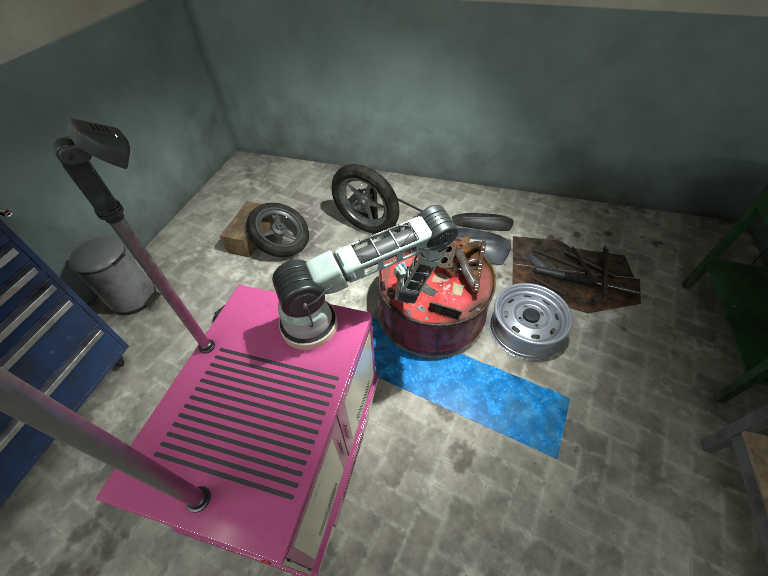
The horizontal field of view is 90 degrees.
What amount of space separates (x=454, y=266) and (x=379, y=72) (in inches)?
55.55

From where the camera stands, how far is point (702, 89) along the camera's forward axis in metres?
2.030

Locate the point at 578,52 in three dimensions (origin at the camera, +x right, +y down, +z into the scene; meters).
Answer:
(1.040, -1.259, 2.053)

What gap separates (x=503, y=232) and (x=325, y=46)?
63.34 inches

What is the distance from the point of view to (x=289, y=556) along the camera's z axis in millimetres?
929

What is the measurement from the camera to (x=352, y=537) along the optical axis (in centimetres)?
143.5

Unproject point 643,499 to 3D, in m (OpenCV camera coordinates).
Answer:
(1.011, 0.824, 1.496)

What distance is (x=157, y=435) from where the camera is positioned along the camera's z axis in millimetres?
1074

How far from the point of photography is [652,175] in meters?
2.432

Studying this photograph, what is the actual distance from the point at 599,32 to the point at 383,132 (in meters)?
1.348

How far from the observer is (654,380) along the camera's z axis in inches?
71.29

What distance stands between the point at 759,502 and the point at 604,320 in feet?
3.030

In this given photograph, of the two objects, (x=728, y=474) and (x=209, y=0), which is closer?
(x=728, y=474)

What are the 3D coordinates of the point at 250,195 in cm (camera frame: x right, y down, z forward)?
(-96.9, -67.2, 278.7)

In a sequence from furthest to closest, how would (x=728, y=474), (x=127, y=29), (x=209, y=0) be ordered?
(x=209, y=0), (x=127, y=29), (x=728, y=474)

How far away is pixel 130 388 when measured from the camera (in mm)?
1837

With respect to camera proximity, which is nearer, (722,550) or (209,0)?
(722,550)

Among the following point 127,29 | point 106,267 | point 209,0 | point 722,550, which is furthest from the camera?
point 209,0

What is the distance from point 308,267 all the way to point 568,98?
199.7 centimetres

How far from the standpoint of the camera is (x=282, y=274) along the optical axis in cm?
110.6

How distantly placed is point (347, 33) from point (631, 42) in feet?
5.051

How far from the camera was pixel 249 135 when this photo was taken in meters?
3.032

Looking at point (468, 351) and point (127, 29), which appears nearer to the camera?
point (468, 351)
